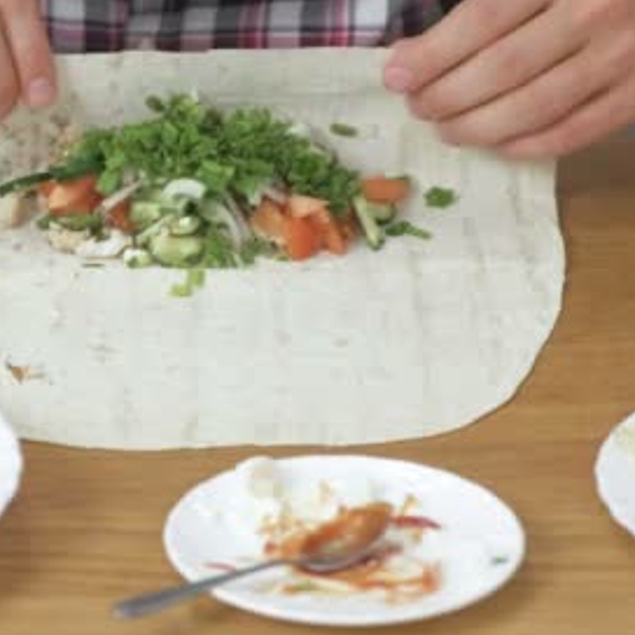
> How far away from the viewer does the flatbread at (x=131, y=323) sit in m? A rough figure will do.
Approximately 1.7 meters.
> Report the depth value at the white plate at (x=435, y=493). Measure in m. A rough figure will do.
Approximately 1.4 meters.
> How far does the camera sit from pixel (x=486, y=260) in m? A rough figure will do.
Approximately 1.8 meters.
> Say the depth of pixel (x=288, y=591). Measure in m. A rough figure will do.
Approximately 1.4 meters.
> Camera-to-pixel (x=500, y=414) range in m? A rough figure will do.
Approximately 1.6 meters.
